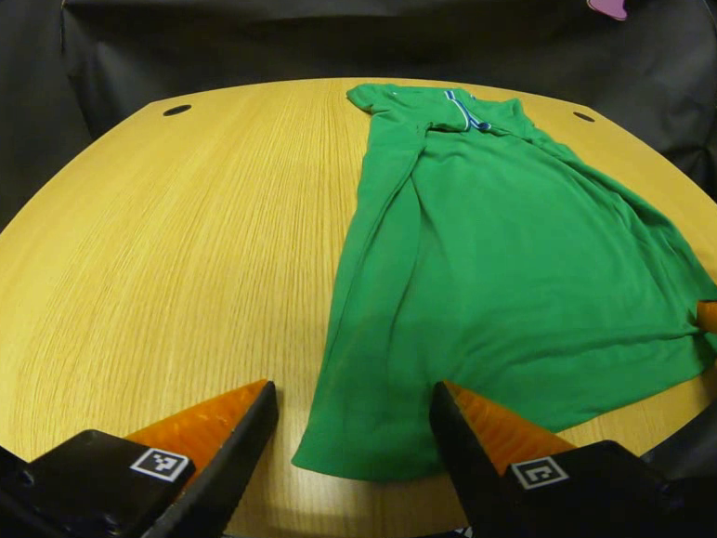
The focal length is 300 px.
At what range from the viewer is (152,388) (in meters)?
0.13

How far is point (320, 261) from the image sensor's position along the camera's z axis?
0.19 m

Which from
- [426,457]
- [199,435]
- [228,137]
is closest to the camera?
[199,435]

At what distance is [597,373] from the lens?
0.13m

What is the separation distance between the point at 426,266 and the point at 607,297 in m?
0.14

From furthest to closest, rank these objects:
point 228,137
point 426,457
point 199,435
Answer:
point 228,137
point 426,457
point 199,435

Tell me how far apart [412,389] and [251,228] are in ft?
0.53

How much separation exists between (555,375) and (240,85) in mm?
716

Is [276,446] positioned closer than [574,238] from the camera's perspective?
Yes

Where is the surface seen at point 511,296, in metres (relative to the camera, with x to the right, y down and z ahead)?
(0.093, 0.020, 0.163)

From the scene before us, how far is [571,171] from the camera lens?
0.25 metres

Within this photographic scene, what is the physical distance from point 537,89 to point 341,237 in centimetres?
69.4

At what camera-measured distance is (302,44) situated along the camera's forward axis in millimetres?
414

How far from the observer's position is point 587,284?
16.4cm

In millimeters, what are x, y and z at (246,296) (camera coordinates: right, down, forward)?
(-67, 19, 169)

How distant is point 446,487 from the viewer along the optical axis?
0.10 m

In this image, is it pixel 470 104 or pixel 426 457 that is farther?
pixel 470 104

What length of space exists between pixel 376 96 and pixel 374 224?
0.29 metres

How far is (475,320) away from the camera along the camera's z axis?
0.508ft

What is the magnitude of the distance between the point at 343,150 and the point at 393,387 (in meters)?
0.25

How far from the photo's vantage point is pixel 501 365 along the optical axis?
0.14m

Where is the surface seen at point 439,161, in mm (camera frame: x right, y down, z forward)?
(76, -116, 257)

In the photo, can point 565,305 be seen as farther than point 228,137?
No
